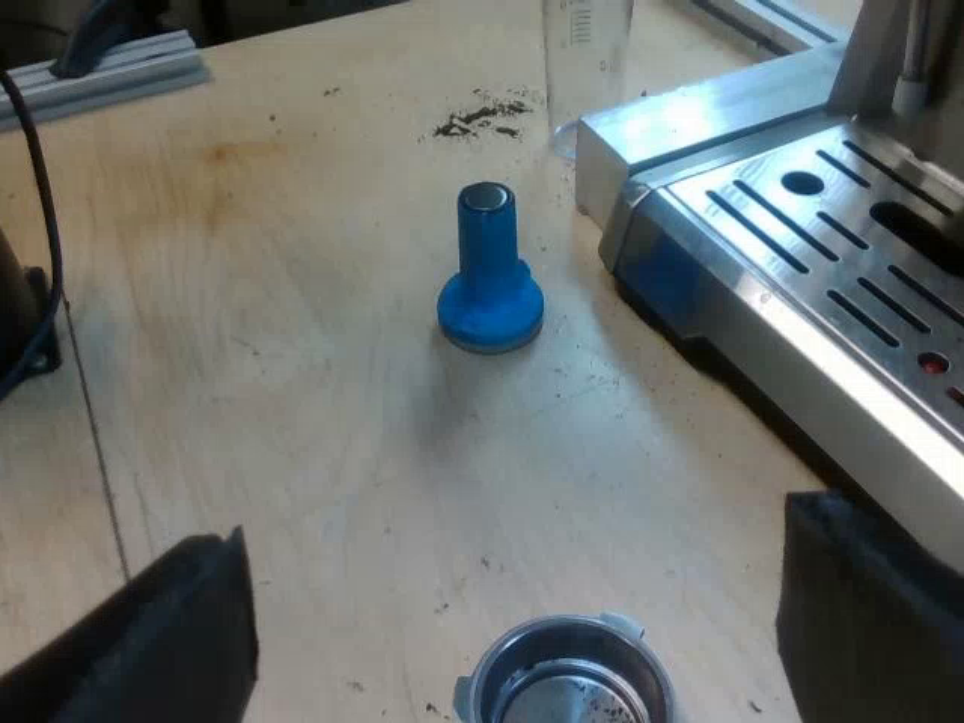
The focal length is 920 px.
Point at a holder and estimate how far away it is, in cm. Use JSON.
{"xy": [565, 681], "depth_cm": 29.6}
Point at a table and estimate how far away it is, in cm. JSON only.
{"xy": [271, 302], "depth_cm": 45.5}
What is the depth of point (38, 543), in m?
0.359
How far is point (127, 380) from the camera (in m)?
0.420
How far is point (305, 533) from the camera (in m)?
0.358
